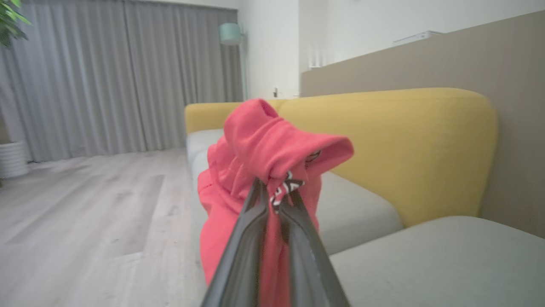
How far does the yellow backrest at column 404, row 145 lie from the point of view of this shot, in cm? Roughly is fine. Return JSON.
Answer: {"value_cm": 63}
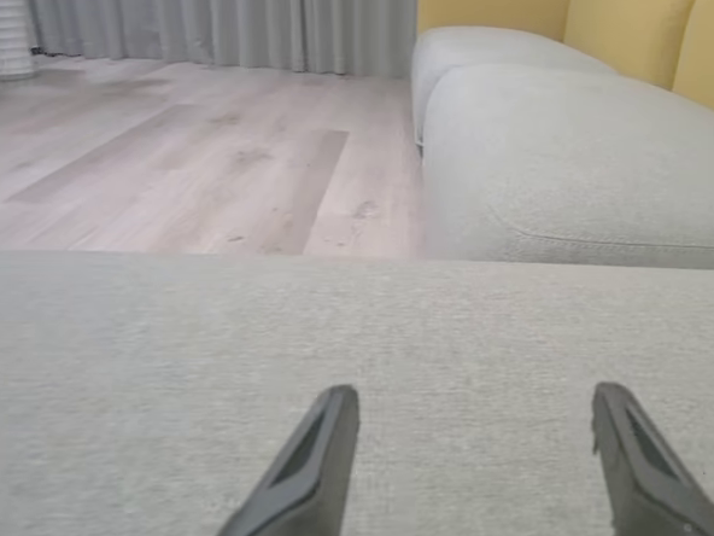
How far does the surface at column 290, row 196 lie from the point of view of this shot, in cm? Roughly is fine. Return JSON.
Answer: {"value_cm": 164}
